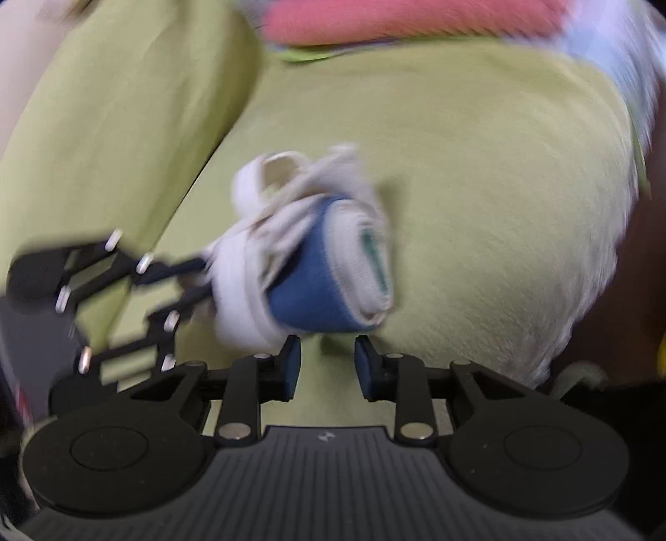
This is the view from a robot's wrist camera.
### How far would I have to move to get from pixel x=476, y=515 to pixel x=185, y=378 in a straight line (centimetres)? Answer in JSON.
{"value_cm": 8.3}

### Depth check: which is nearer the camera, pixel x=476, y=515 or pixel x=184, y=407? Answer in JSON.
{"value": "pixel x=476, y=515"}

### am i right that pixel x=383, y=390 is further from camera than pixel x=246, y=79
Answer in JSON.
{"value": false}

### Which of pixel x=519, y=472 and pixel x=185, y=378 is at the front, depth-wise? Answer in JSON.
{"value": "pixel x=519, y=472"}

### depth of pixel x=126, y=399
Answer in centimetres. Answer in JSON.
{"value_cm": 6.4}

